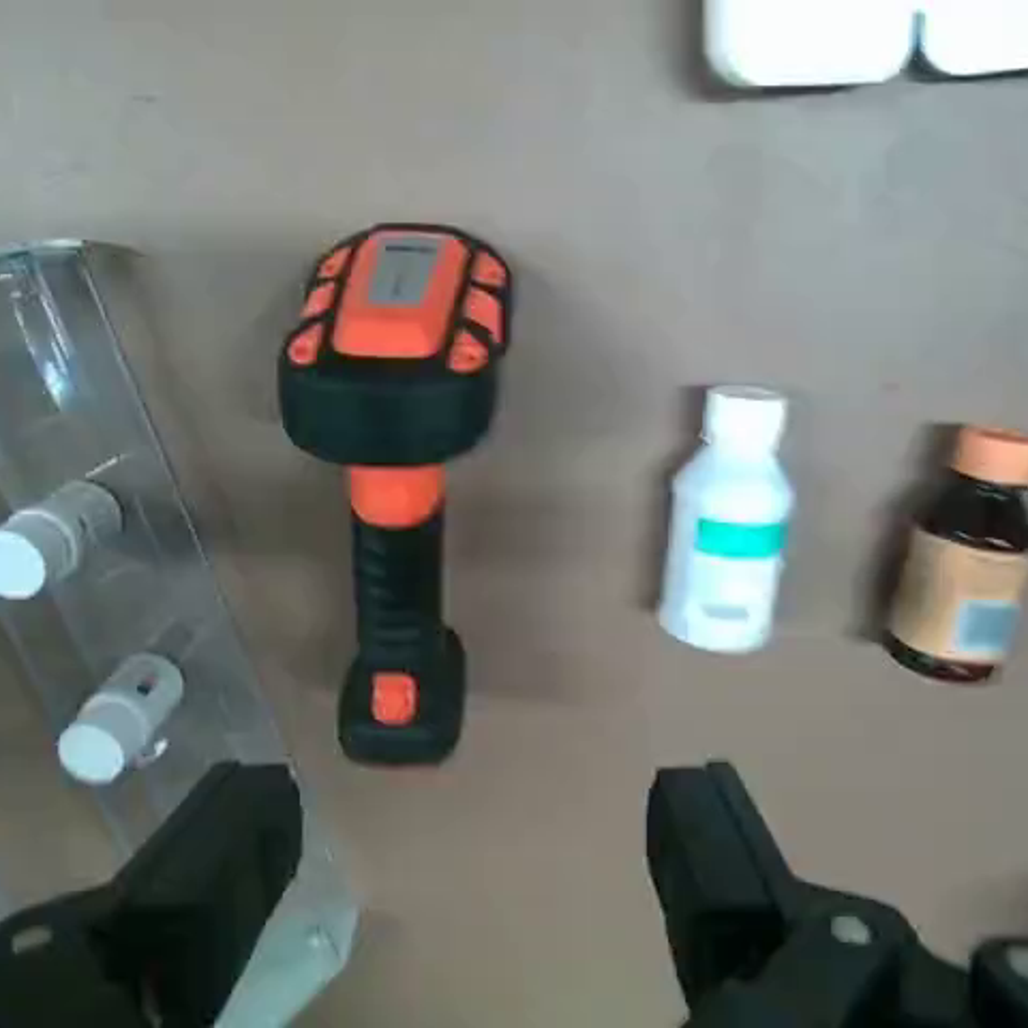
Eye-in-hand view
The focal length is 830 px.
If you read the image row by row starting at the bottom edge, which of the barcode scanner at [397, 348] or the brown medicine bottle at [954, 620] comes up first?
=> the brown medicine bottle
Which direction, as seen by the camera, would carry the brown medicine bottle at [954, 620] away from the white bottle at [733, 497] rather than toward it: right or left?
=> right
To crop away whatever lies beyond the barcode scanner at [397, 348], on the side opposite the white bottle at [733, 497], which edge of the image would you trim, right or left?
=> left
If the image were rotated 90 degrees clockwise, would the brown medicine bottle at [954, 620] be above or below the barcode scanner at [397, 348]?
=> below
